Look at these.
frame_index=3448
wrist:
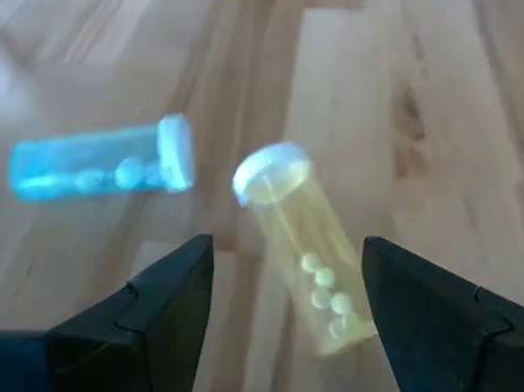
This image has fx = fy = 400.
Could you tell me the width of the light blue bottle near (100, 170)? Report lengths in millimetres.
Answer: Roughly 24 millimetres.
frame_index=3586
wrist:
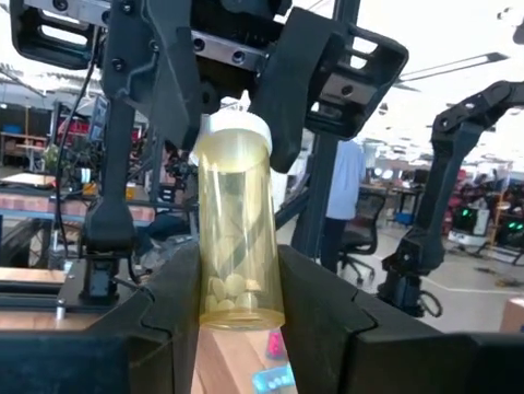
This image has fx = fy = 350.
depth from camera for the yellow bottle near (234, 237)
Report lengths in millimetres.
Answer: Roughly 96 millimetres.
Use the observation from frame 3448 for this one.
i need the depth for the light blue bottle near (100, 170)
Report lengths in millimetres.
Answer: Roughly 147 millimetres.
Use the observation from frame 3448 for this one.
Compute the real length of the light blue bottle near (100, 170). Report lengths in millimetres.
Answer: Roughly 67 millimetres.
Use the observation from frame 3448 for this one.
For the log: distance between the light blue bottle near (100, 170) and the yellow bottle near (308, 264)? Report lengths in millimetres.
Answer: Roughly 83 millimetres.
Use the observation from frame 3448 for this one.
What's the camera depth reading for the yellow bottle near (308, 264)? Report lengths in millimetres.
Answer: Roughly 132 millimetres.
